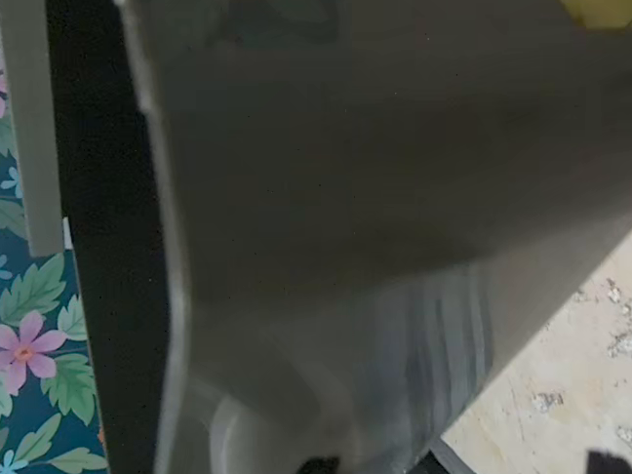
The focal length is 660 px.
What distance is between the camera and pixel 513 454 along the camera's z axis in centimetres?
38.3

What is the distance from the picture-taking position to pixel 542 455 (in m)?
0.357

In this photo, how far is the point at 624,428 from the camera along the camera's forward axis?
29.2 cm

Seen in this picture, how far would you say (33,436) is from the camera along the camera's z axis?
81.1 cm

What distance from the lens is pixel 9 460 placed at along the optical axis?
2.653ft

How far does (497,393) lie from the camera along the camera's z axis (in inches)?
15.28

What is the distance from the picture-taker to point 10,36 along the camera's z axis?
0.160 metres

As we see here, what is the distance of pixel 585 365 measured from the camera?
1.013 ft
